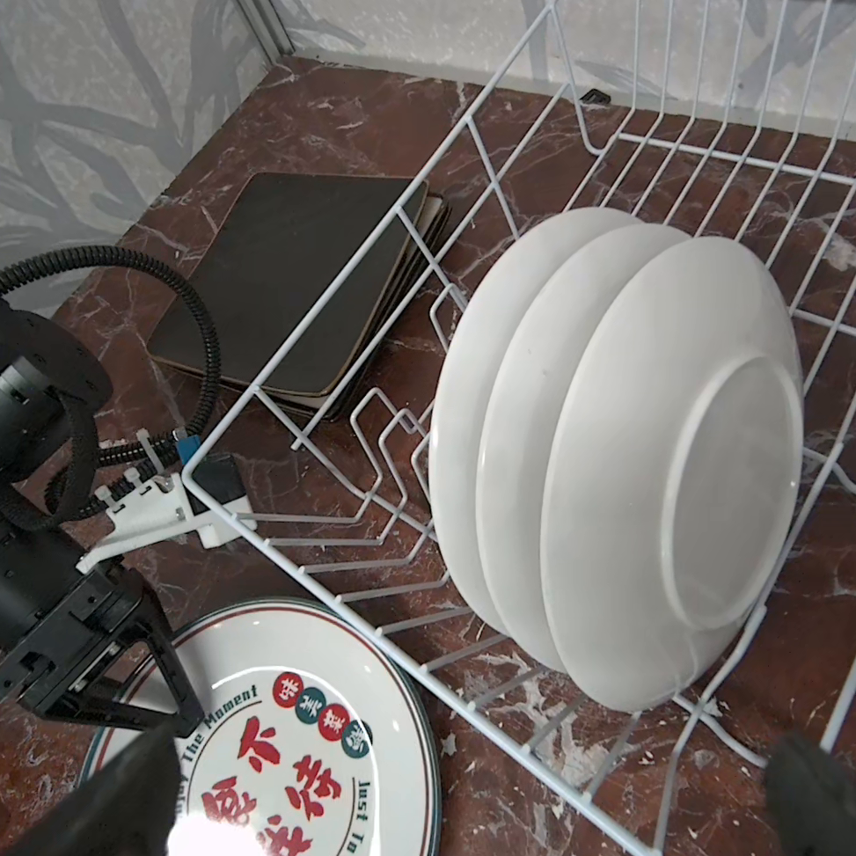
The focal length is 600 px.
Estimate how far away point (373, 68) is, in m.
0.697
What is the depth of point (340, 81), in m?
0.690
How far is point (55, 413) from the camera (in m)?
0.285
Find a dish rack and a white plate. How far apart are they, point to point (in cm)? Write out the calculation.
Dish rack: at (810, 105), depth ≈ 47.9 cm
White plate: at (675, 457), depth ≈ 21.9 cm
Gap across the image ≈ 32.3 cm
Depth gap = 47.9 − 21.9 = 26.0 cm
Total distance = √(gap across the image² + depth gap²) = √(32.3² + 26.0²) = 41.5 cm
